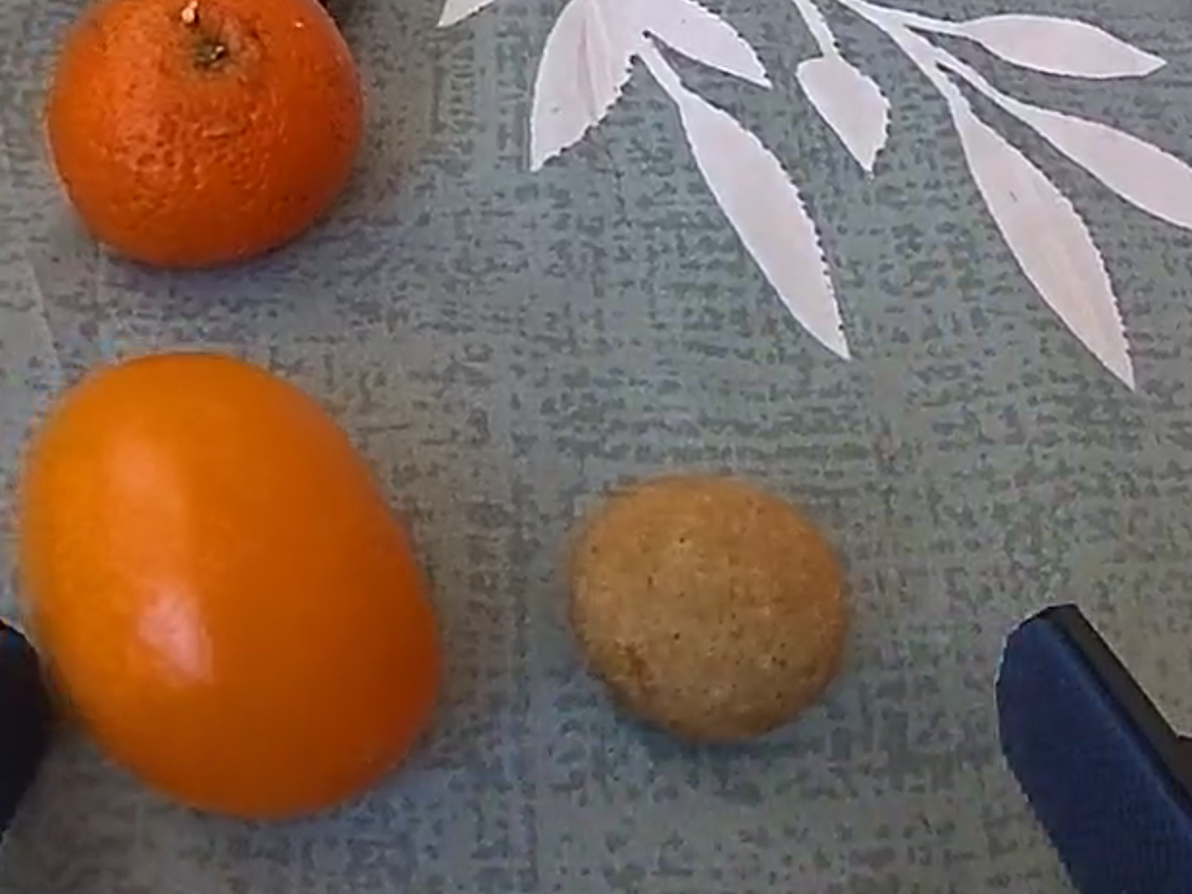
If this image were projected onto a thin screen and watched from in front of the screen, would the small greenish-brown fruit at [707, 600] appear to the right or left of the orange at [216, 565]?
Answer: Right
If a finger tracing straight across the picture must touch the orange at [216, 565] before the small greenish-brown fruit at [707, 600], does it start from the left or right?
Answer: Left
